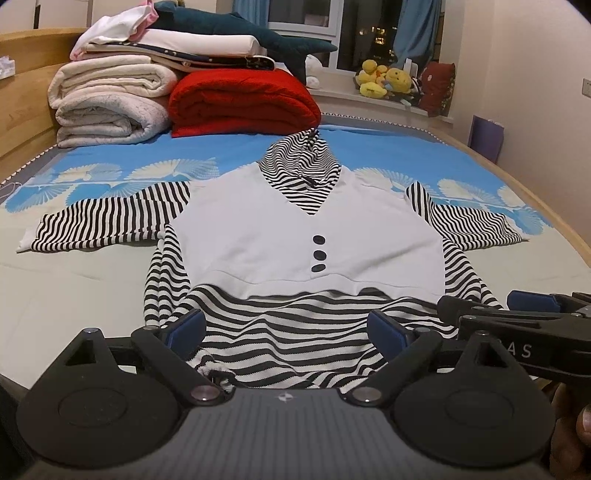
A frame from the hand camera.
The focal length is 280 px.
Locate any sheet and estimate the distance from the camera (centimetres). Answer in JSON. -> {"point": [74, 288], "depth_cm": 31.0}
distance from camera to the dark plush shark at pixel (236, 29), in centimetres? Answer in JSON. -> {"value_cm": 83.8}
